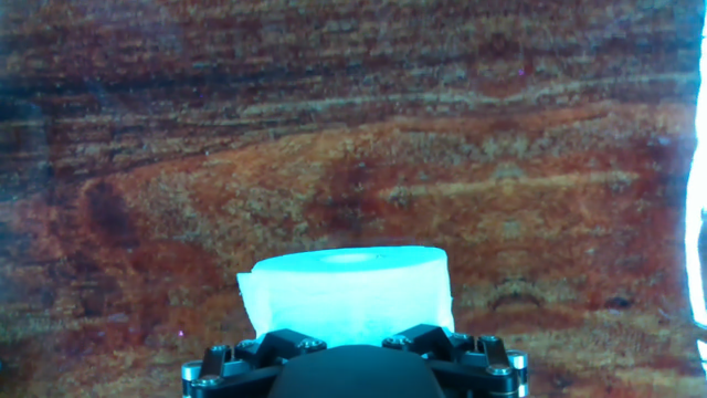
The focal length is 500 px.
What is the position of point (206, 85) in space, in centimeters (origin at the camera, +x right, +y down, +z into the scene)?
(-11.1, -8.8, 36.5)

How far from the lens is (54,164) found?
0.36m

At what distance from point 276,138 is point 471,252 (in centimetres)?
16.5

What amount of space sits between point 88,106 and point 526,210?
1.079ft

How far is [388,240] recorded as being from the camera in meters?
0.37

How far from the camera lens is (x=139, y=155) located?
0.37 meters

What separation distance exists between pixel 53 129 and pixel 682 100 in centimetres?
46.1

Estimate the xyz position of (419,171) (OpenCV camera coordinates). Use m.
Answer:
(0.045, -0.025, 0.367)

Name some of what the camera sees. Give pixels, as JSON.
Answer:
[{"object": "roll", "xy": [348, 290]}]

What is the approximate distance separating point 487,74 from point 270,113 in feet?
0.53

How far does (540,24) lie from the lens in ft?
1.20

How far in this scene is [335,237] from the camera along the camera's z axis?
1.200 feet

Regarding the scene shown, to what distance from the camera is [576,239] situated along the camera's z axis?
36.6 centimetres

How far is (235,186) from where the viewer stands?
36.5 cm

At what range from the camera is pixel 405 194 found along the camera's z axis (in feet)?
1.20
